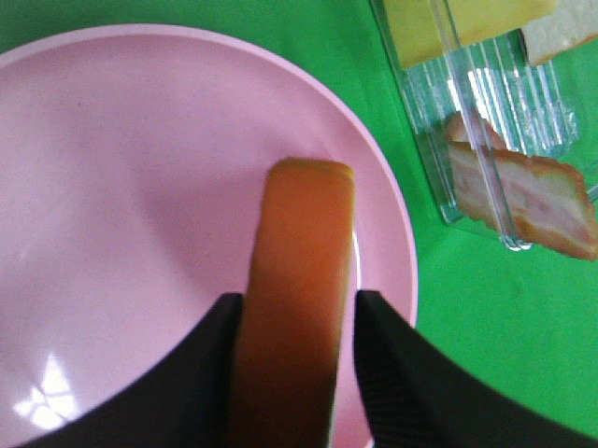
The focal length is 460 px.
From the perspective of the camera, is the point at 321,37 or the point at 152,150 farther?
the point at 321,37

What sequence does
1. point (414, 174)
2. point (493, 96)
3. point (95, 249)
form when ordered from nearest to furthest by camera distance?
point (95, 249) → point (414, 174) → point (493, 96)

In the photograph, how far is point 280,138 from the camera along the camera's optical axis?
20.3cm

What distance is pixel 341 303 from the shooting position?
3.88 inches

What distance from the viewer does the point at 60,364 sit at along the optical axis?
162 millimetres

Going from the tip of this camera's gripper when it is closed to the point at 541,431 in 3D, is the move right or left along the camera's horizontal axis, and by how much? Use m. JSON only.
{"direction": "right", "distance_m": 0.032}

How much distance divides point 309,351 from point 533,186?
14.1 centimetres

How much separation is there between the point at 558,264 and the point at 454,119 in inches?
5.66

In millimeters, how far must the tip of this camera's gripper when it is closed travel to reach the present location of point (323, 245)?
31

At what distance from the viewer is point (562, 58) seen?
0.977 ft

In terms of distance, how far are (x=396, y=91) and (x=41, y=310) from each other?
0.188 m

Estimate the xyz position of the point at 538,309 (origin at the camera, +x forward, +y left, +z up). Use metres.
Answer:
(0.300, -0.155, -0.068)

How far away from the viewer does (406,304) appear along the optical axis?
0.214 meters

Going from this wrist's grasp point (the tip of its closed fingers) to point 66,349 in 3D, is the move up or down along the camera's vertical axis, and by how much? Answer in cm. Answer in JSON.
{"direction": "down", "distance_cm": 2.0}

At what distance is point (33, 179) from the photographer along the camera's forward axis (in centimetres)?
16.0

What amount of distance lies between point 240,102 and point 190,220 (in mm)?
53

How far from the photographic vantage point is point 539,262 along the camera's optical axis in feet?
0.977

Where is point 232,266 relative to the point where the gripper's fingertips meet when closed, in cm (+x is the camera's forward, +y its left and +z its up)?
(7.6, 2.8, 0.5)

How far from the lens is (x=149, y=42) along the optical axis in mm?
160

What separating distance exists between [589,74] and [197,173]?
27.5 cm

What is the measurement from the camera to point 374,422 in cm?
10.2

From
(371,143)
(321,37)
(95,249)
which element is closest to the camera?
(95,249)

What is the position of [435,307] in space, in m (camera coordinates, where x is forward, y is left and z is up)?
(0.260, -0.078, -0.059)

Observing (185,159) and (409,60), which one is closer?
(185,159)

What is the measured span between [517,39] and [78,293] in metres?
0.273

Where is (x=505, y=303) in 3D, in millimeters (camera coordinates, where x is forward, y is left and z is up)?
(285, -128, -62)

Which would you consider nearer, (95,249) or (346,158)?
(95,249)
